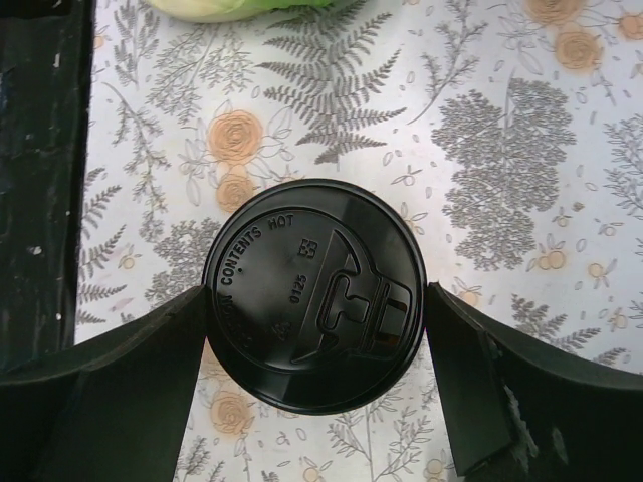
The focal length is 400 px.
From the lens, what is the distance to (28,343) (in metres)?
0.281

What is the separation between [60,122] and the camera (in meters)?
0.300

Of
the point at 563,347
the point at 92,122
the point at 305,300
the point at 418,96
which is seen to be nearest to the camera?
the point at 305,300

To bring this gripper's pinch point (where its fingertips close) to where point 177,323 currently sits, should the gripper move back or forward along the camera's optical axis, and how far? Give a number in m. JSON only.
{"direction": "back", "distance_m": 0.035}

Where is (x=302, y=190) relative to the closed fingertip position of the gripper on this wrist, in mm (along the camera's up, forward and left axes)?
(40, 2, 6)

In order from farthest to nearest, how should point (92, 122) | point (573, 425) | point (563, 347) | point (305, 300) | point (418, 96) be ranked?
point (92, 122), point (418, 96), point (563, 347), point (305, 300), point (573, 425)

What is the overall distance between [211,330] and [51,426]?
0.276 feet

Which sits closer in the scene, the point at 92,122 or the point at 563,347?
the point at 563,347

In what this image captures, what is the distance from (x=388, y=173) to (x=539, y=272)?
0.115 m

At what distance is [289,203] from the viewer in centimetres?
15.0

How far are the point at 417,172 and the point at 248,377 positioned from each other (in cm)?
17.9

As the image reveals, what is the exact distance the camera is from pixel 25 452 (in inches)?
2.34

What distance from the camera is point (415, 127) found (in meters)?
0.267

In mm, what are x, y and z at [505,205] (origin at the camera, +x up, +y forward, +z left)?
(26, 255, -119)

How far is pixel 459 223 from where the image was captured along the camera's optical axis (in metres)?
0.256

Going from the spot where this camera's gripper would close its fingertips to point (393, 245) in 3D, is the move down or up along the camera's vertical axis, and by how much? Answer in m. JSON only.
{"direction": "up", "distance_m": 0.019}

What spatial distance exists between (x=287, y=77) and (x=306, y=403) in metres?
0.227

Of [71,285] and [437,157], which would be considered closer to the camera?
[437,157]

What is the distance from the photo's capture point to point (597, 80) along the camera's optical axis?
25.7 cm

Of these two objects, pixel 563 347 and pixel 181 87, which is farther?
pixel 181 87

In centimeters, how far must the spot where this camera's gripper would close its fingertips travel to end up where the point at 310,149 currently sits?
15.0

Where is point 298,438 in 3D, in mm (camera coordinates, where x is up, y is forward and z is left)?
(-124, 252, 15)

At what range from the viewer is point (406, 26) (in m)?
0.276

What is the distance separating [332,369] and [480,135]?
0.198 meters

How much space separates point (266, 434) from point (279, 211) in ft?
0.564

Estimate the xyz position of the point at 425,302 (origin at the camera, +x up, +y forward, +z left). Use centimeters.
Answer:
(-2.1, 14.3, -3.7)

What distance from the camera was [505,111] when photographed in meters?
0.261
